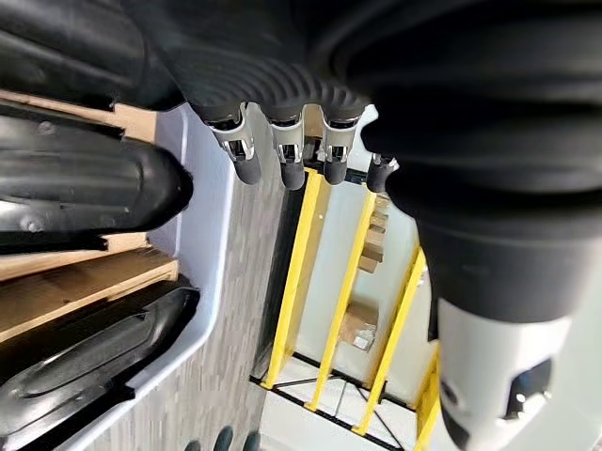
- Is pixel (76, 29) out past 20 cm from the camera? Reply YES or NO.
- YES.
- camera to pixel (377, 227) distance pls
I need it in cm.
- Around 121.7 cm.
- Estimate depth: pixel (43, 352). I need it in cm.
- Around 26.6 cm.
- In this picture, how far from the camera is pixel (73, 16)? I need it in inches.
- Around 9.8 in.
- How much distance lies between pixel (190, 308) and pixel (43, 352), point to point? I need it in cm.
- Around 19.0 cm.
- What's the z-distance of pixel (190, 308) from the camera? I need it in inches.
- Around 17.5 in.
